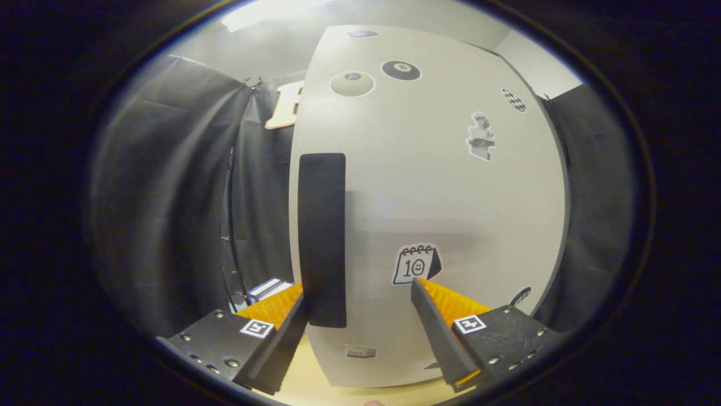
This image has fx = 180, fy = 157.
<question>What is the distance between the surface at 240,322 and the surface at 213,250, measured point to point? Round it. Say it as you would aloud.</question>
<answer>seventy-nine centimetres</answer>
<question>distance between the surface at 286,119 and the surface at 312,291? Round it. Say it as you would aloud.</question>
<answer>seventy-eight centimetres</answer>
<question>Camera distance of the surface at 240,322? Round it. Say it as you would aloud.</question>
<answer>six centimetres</answer>
<question>Camera-to-surface at 286,119 range? Round it. Say it as you would aloud.</question>
<answer>sixty-four centimetres</answer>
<question>How far away does the surface at 237,207 sit from the point where this was shot? Round it. Say it as you would aloud.</question>
<answer>sixty-five centimetres</answer>
<question>Let me know the depth of the surface at 312,291. Round it. Say it as you would aloud.</question>
<answer>eleven centimetres</answer>
<question>is the surface at 213,250 further away than 100 centimetres from cam
(yes/no)</question>
<answer>no</answer>
